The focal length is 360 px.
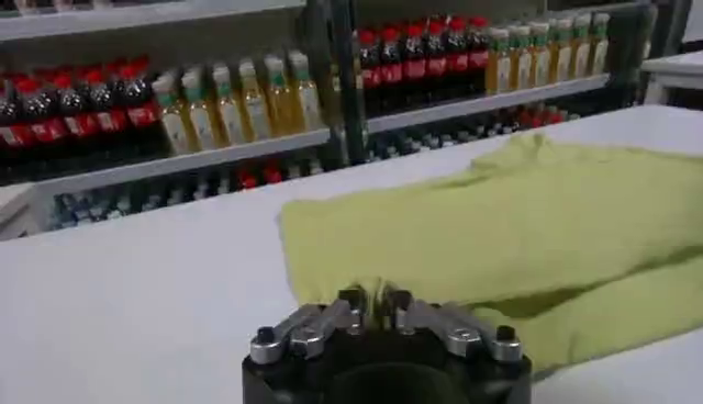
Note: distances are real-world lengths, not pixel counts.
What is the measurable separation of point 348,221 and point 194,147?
731 millimetres

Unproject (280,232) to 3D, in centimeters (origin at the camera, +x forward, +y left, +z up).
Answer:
(41.3, 8.2, -2.9)

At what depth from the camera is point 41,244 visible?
0.45 metres

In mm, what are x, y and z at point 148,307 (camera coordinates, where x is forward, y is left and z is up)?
(318, 180, -90)

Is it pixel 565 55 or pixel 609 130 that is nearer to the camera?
pixel 609 130

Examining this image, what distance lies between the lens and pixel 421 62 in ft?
3.50

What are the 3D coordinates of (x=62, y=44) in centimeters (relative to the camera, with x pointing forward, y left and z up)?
(106.3, 85.8, 48.0)

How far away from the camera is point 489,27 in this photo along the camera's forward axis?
3.803 feet

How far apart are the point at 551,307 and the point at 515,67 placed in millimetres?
1085

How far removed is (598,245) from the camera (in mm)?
331

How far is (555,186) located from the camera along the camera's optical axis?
1.438 ft

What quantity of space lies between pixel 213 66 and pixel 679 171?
3.512ft

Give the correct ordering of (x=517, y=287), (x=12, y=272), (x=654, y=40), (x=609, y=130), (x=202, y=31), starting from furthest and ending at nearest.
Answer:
(x=654, y=40) → (x=202, y=31) → (x=609, y=130) → (x=12, y=272) → (x=517, y=287)

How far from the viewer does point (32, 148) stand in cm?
88.4

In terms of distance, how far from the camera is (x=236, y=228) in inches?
16.98

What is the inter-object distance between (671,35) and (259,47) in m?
2.21

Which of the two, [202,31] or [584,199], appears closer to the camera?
[584,199]

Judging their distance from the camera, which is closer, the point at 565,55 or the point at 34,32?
the point at 34,32

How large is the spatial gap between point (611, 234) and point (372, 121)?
792 millimetres

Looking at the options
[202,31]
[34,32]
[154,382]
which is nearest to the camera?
[154,382]

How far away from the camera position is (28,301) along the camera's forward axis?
13.60 inches

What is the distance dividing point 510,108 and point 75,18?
1.35 m

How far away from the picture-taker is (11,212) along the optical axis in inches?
24.40
